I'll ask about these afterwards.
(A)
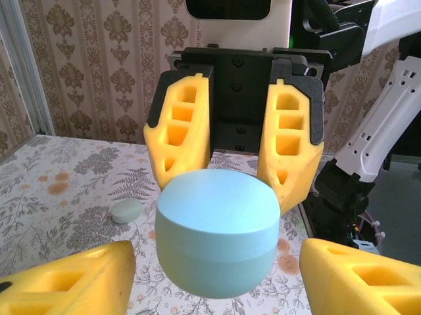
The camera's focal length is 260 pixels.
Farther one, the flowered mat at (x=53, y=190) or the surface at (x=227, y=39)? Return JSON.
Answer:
{"answer": "flowered mat at (x=53, y=190)"}
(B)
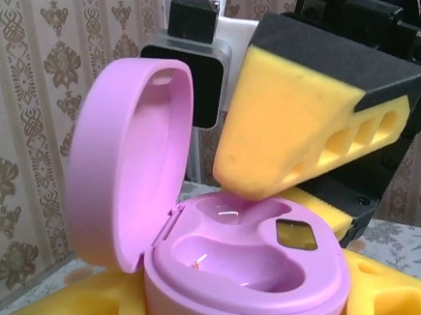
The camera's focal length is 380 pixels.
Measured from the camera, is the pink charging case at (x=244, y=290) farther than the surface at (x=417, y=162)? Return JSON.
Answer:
{"answer": false}
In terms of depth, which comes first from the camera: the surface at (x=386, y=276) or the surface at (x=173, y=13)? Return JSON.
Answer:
{"answer": "surface at (x=386, y=276)"}
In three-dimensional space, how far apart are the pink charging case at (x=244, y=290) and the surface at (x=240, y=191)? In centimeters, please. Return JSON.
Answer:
{"answer_cm": 3.1}
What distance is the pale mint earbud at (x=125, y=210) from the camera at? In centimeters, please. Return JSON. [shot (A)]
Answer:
{"answer_cm": 48.5}
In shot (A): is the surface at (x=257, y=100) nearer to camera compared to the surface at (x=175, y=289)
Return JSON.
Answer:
{"answer": true}
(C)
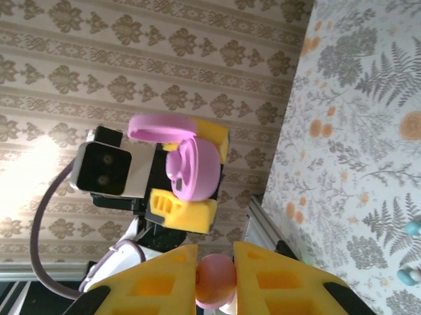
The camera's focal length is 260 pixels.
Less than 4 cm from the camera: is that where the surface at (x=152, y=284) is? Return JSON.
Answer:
{"answer": false}
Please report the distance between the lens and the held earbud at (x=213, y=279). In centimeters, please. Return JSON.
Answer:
{"answer_cm": 8.3}
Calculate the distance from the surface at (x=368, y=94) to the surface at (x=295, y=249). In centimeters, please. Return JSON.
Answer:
{"answer_cm": 35.6}
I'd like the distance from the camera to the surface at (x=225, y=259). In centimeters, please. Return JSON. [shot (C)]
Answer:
{"answer_cm": 8.8}
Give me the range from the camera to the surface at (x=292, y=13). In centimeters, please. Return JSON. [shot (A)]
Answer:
{"answer_cm": 21.2}
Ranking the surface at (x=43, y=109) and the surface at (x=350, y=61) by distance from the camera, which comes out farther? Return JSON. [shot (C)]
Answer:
{"answer": "surface at (x=43, y=109)"}
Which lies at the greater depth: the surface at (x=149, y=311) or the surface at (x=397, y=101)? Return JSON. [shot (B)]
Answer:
{"answer": "surface at (x=397, y=101)"}
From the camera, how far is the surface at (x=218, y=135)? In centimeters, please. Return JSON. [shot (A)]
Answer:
{"answer_cm": 17.1}
